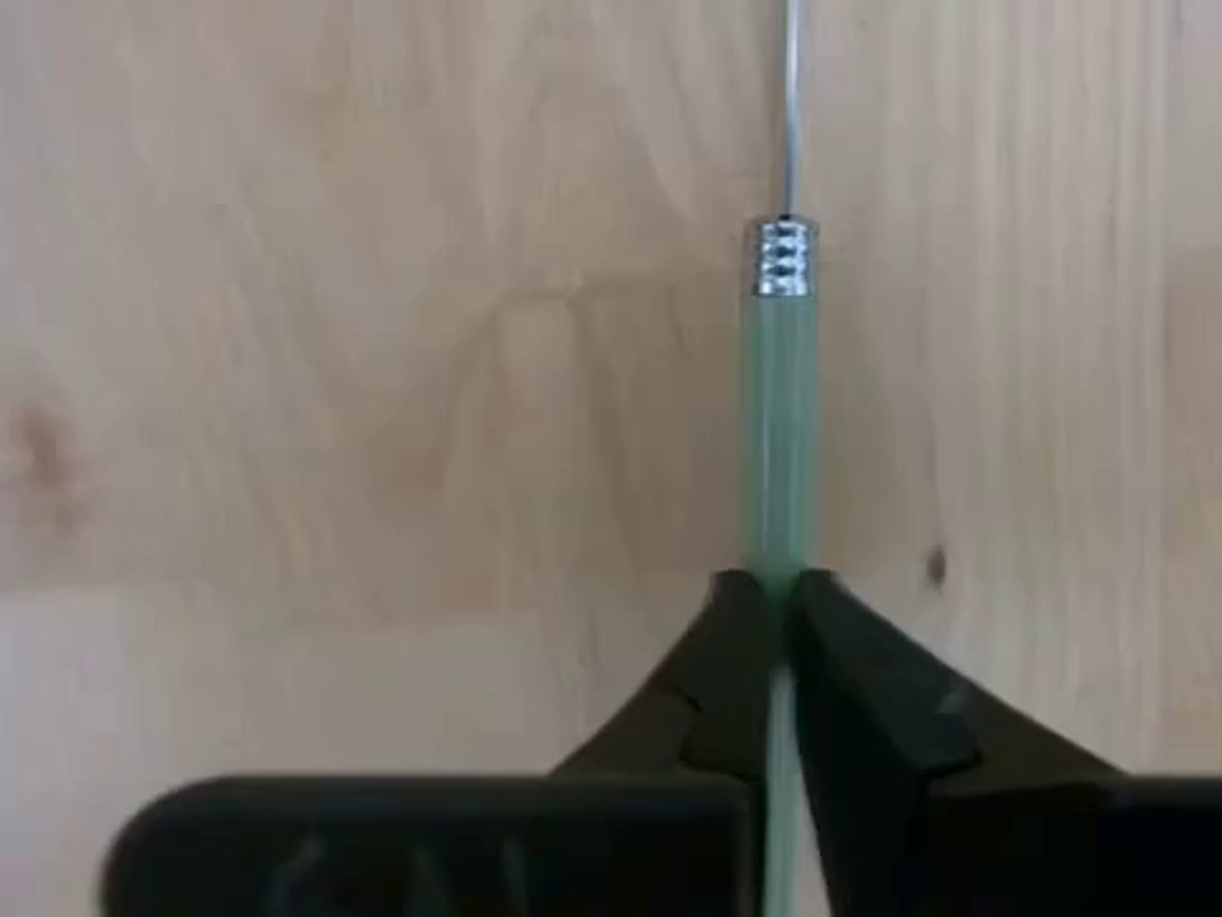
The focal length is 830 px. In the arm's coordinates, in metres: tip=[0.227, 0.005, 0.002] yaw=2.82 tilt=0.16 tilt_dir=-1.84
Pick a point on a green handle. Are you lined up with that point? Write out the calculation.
Green handle: at (772, 523)
Where the gripper would land: (771, 572)
Error right in the image ≈ 0.000 m
Error up in the image ≈ 0.007 m
Image right, in the arm's axes = (cos(yaw), sin(yaw)) = (cos(2.82), sin(2.82)) = (-0.949, 0.316)
Image up, in the arm's axes = (-sin(yaw), cos(yaw)) = (-0.316, -0.949)
Move = error right × image right + error up × image up = 0.000 × (-0.949, 0.316) + 0.007 × (-0.316, -0.949) = (-0.002, -0.007) m
Target = tip + move = (0.227, 0.005) + (-0.002, -0.007) = (0.225, -0.002) m
Length of the move = √((-0.002)² + (-0.007)²) = 0.007 m
Lined up (within 0.02 m)? 0.007 < 0.02, so yes
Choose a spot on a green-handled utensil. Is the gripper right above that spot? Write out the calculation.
Green-handled utensil: at (772, 421)
Where the gripper would land: (771, 572)
Error right in the image ≈ -0.001 m
Error up in the image ≈ 0.022 m
Image right, in the arm's axes = (cos(yaw), sin(yaw)) = (cos(2.82), sin(2.82)) = (-0.949, 0.316)
Image up, in the arm's axes = (-sin(yaw), cos(yaw)) = (-0.316, -0.949)
Move = error right × image right + error up × image up = -0.001 × (-0.949, 0.316) + 0.022 × (-0.316, -0.949) = (-0.006, -0.021) m
Target = tip + move = (0.227, 0.005) + (-0.006, -0.021) = (0.221, -0.016) m
Length of the move = √((-0.006)² + (-0.021)²) = 0.022 m
Lined up (within 0.02 m)? 0.022 ≥ 0.02, so no
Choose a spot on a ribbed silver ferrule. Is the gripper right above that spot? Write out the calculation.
Ribbed silver ferrule: at (782, 255)
Where the gripper would land: (771, 572)
Error right in the image ≈ 0.001 m
Error up in the image ≈ 0.045 m
Image right, in the arm's axes = (cos(yaw), sin(yaw)) = (cos(2.82), sin(2.82)) = (-0.949, 0.316)
Image up, in the arm's axes = (-sin(yaw), cos(yaw)) = (-0.316, -0.949)
Move = error right × image right + error up × image up = 0.001 × (-0.949, 0.316) + 0.045 × (-0.316, -0.949) = (-0.015, -0.042) m
Target = tip + move = (0.227, 0.005) + (-0.015, -0.042) = (0.212, -0.037) m
Length of the move = √((-0.015)² + (-0.042)²) = 0.045 m
Lined up (within 0.02 m)? 0.045 ≥ 0.02, so no
